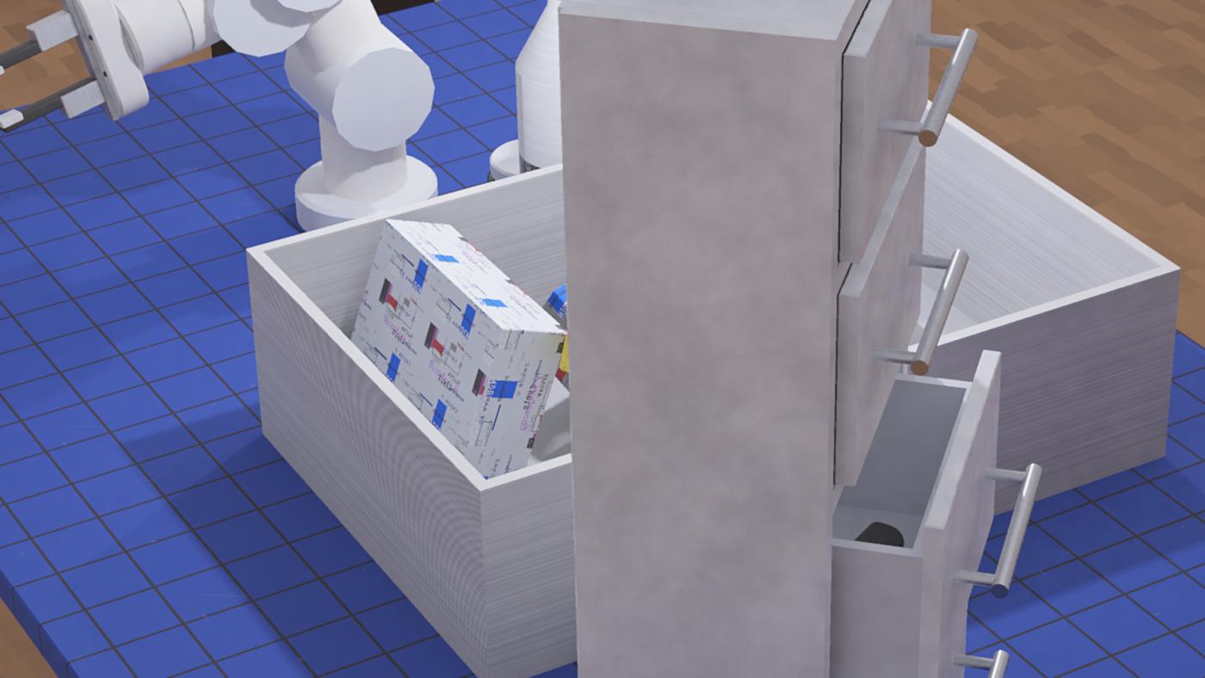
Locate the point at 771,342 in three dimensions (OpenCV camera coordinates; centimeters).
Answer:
(9.7, 0.2, 178.5)

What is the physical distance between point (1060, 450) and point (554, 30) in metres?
0.531

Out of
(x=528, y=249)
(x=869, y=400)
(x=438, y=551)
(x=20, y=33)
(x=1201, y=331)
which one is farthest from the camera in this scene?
(x=20, y=33)

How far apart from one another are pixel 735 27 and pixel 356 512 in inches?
30.77

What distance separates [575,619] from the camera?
2228 mm

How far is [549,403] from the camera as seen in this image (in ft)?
8.347

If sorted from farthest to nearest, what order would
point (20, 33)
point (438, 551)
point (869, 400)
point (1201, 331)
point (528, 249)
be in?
point (20, 33), point (1201, 331), point (528, 249), point (438, 551), point (869, 400)

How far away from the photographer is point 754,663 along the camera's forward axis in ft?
6.244

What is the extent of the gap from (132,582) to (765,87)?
84.1 centimetres

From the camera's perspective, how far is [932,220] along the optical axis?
104.77 inches

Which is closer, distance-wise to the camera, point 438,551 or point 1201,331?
point 438,551

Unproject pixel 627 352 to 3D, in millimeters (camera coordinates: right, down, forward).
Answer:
(14, 8, 1815)

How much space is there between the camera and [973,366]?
231.3cm

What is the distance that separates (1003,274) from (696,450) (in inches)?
31.75

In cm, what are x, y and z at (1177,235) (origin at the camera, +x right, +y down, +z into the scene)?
(78.3, -14.1, 425.0)

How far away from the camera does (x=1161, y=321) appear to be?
239.2 centimetres

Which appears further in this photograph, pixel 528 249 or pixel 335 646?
pixel 528 249

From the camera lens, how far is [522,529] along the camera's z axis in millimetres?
2165

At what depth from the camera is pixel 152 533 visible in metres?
2.398

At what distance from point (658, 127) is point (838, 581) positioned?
1.070ft

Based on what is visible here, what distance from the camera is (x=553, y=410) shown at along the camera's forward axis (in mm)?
2535

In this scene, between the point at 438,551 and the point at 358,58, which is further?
the point at 358,58

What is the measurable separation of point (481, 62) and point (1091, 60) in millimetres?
1838
